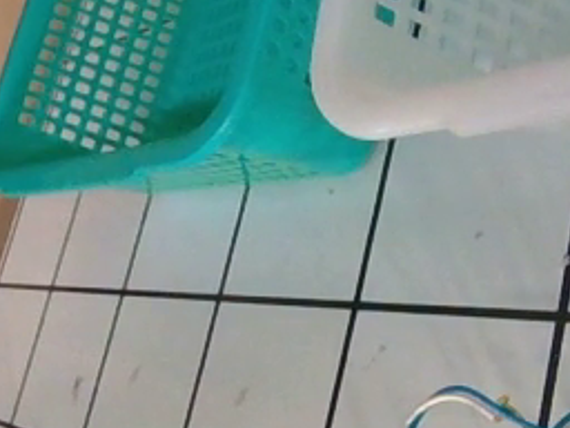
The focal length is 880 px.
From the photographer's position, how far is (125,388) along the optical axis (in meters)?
0.502

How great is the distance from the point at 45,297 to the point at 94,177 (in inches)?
10.25

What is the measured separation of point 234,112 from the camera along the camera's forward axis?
0.321 meters

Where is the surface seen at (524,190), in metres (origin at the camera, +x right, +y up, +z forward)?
(0.091, 0.009, 0.347)

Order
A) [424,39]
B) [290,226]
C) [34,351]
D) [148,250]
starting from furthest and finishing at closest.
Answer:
[34,351] > [148,250] > [290,226] > [424,39]

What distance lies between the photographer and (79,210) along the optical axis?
2.054ft

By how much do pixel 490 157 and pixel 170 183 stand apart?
20.0cm

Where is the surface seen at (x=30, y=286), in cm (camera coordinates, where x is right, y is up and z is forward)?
(-19.1, -5.4, 64.4)

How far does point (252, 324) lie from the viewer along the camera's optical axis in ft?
1.440

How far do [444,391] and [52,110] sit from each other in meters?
0.307

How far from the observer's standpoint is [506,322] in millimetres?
332

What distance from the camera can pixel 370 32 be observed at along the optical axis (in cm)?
29.3

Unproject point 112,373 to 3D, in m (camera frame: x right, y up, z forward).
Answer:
(-0.104, -0.095, 0.518)

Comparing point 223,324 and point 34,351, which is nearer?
point 223,324

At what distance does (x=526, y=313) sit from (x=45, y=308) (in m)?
0.386

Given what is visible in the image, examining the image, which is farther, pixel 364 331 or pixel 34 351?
pixel 34 351

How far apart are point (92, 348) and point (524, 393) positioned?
12.13 inches

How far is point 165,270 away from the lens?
20.17 inches

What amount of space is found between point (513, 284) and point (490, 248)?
1.9 cm

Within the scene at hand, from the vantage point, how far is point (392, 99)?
0.259 metres

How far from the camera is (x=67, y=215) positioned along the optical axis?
0.636m

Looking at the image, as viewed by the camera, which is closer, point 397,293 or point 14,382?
point 397,293

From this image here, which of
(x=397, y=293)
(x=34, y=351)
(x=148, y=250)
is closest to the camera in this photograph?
(x=397, y=293)
